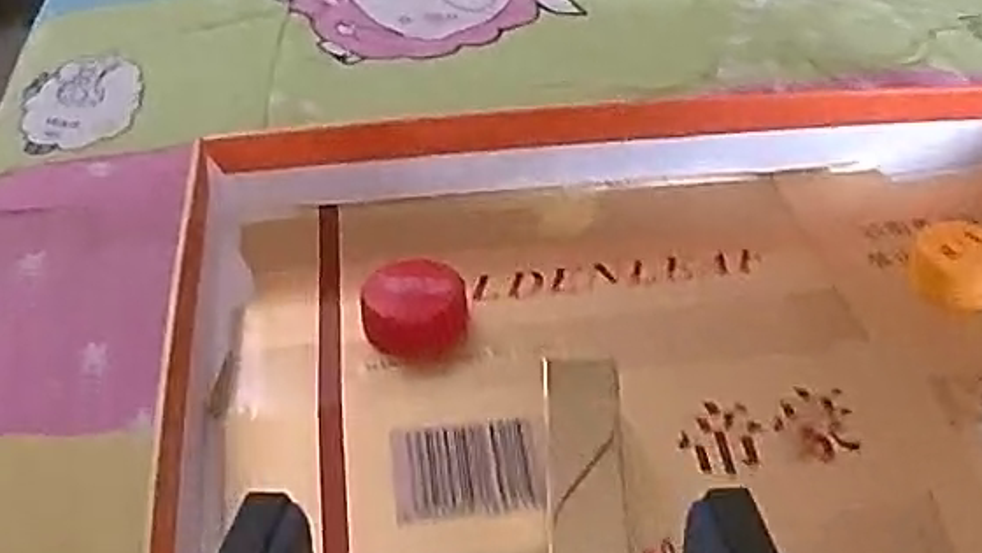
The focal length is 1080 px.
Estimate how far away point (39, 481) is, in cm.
25.8
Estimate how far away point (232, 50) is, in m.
0.427
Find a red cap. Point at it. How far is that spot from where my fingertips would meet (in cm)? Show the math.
Where the fingertips would meet: at (504, 521), depth ≈ 13.1 cm
Red cap: at (412, 309), depth ≈ 29.0 cm
Forward = object depth - fingertip depth = 29.0 - 13.1 = 15.9 cm
Right of the fingertips ≈ -2.5 cm
Down from the fingertips ≈ -1.6 cm
Straight-line distance = √(forward² + right² + down²) = √(15.9² + (-2.5)² + (-1.6)²) = 16.2 cm
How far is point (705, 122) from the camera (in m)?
0.341
